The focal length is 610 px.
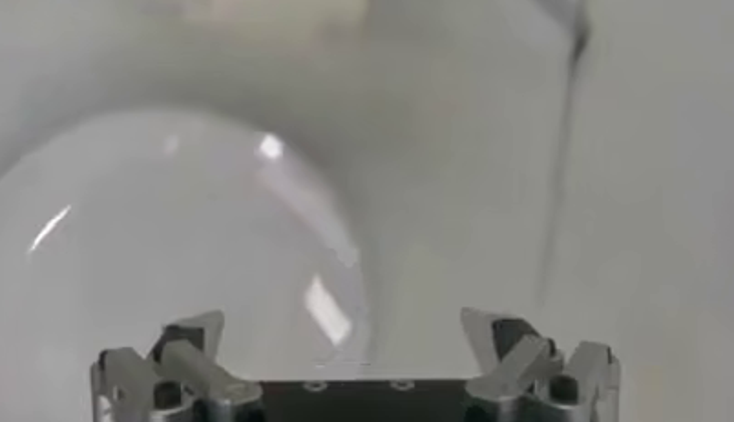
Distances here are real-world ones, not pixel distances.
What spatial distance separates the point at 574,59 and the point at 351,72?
8.67 inches

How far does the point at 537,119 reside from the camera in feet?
1.852

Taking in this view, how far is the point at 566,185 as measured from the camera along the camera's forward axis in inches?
22.76

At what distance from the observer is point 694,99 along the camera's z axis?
24.70 inches

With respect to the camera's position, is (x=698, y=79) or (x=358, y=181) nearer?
(x=358, y=181)

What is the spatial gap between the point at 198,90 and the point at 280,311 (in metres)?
0.186

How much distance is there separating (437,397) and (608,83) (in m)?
0.511

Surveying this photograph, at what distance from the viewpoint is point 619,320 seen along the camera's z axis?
60.5cm

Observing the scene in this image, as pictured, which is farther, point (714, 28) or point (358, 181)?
point (714, 28)

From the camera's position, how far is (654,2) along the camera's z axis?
0.606 metres

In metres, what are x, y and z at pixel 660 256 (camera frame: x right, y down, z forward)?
(0.285, 0.044, 0.619)

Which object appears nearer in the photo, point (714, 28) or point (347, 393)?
point (347, 393)

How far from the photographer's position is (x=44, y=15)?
1.370 feet

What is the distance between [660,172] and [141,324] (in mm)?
501

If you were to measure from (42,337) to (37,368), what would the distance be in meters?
0.023

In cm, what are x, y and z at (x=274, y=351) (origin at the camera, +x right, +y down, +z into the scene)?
(-7.5, 11.2, 48.5)

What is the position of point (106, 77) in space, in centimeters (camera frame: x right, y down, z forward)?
(-19.5, -10.0, 43.4)

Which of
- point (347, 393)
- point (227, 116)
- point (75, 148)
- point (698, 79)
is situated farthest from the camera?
point (698, 79)

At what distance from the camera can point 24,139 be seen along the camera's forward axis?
41.7cm

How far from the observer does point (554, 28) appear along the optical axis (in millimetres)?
567

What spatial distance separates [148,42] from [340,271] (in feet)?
0.768

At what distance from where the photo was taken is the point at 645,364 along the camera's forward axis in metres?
0.618

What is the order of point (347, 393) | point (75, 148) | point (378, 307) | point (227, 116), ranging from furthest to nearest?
1. point (378, 307)
2. point (227, 116)
3. point (75, 148)
4. point (347, 393)
